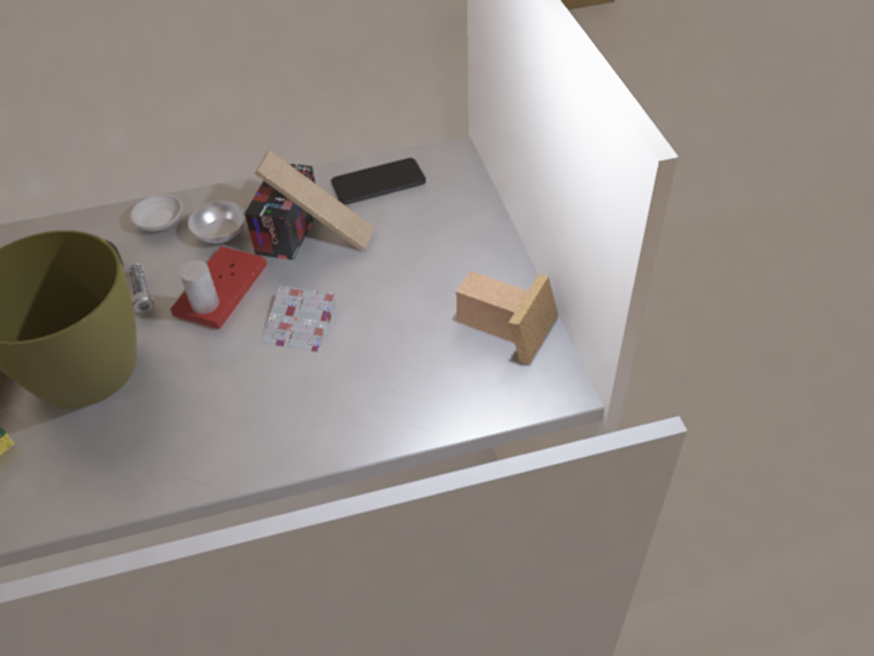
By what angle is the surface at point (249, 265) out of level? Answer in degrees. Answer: 1
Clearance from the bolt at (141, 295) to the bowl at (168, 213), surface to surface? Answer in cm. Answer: 8
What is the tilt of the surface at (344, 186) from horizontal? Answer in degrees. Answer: 0
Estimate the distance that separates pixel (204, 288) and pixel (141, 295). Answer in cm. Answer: 11
